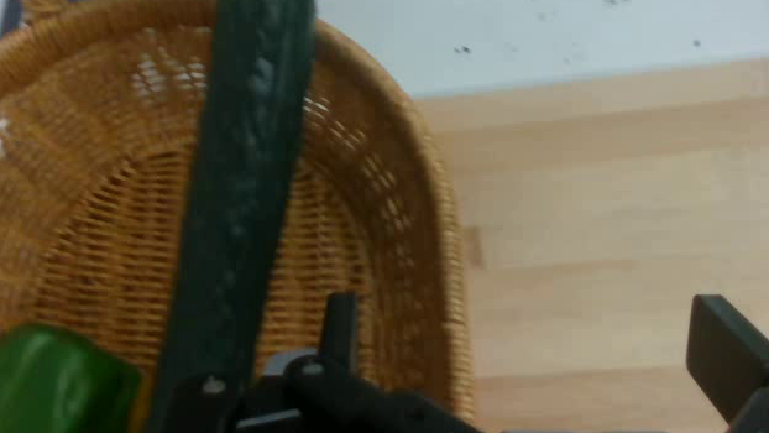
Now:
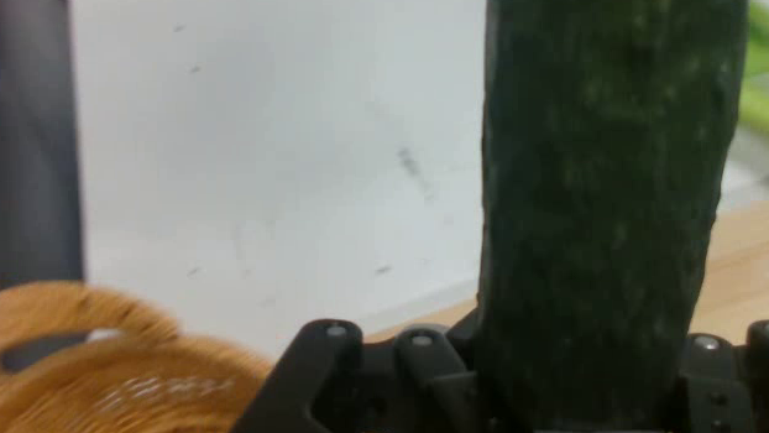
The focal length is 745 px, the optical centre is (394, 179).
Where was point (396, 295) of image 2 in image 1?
[471, 76]
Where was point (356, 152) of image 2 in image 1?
out of view
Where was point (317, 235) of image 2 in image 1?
[400, 5]
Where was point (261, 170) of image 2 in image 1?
out of view
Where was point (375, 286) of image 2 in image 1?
[450, 64]
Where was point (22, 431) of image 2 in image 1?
[55, 85]
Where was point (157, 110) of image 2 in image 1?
out of view
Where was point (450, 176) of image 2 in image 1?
out of view
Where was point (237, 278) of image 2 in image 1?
hidden
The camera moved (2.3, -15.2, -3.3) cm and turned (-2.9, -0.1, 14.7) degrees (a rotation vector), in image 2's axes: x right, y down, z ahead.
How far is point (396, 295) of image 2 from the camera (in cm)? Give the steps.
In image 1: (471, 76)
Lens distortion: small
Corrected for the turn = (471, 76) rotated by (2.9, 0.1, -14.7) degrees = (439, 21)
Shift in y = 21 - 295 = -274 px
Pixels from centre = 21 - 179 = -158 px
Depth = (focal length * move down - pixels from centre * move ahead) / shift = (745 * (-15.2) - (-158) * (-3.3)) / (-274) = (-11324 - 521.4) / (-274) = -11845.4 / (-274) = 43.2 cm
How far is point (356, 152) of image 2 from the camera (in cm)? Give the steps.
In image 1: out of view, so can't triangulate
Depth ~ 45.8 cm
